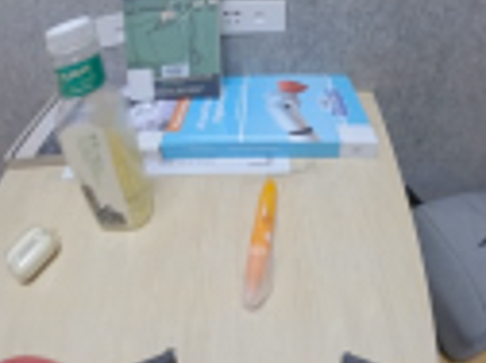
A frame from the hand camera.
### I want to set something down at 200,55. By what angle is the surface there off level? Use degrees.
74

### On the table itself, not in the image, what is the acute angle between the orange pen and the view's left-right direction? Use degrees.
82

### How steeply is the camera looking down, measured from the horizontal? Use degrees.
41

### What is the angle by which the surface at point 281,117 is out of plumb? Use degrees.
89

